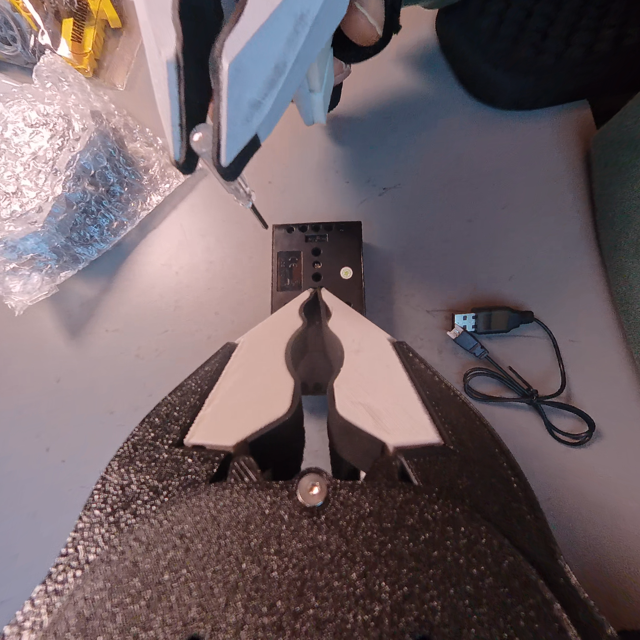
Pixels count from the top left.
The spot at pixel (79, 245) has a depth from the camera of 0.178 metres.
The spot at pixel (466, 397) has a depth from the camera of 0.168 metres.
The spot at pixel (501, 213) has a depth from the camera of 0.188 metres.
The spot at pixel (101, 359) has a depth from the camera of 0.181 metres.
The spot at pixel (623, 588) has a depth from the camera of 0.146 metres.
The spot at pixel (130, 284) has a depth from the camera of 0.190 metres.
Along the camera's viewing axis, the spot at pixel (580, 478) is 0.156 metres out.
